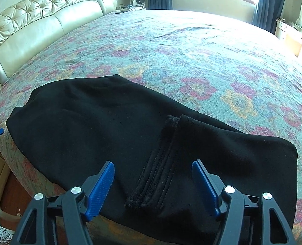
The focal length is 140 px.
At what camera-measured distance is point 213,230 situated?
0.099 m

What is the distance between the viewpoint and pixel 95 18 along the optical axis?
3.480 ft

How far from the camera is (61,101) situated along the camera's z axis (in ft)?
0.788

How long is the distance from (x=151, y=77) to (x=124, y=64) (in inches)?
4.06

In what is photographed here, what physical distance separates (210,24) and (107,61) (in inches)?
28.41

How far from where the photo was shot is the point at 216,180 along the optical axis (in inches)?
3.19

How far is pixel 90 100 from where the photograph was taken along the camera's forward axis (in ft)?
0.788

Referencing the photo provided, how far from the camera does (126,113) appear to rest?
0.707 ft

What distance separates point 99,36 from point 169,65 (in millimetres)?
528

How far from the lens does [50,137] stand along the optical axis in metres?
0.191

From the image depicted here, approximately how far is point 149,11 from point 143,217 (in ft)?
5.276

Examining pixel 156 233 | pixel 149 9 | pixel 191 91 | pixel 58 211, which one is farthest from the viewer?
pixel 149 9

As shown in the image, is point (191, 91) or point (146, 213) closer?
point (146, 213)

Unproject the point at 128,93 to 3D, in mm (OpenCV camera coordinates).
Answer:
(-40, -52, 241)

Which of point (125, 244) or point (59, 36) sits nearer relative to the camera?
point (125, 244)

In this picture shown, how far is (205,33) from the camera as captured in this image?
20.29 inches

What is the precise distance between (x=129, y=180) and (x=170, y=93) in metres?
0.176

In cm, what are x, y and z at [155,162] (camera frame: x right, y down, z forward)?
(0.5, 4.8, 16.1)

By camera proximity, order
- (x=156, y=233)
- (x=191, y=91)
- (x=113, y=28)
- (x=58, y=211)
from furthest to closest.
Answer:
(x=113, y=28) → (x=191, y=91) → (x=156, y=233) → (x=58, y=211)

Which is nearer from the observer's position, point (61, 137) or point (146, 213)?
point (146, 213)

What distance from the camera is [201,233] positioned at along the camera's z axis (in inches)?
3.94

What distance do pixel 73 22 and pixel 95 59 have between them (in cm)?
96.3

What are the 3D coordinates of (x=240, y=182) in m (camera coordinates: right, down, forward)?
(0.104, 0.069, 0.125)
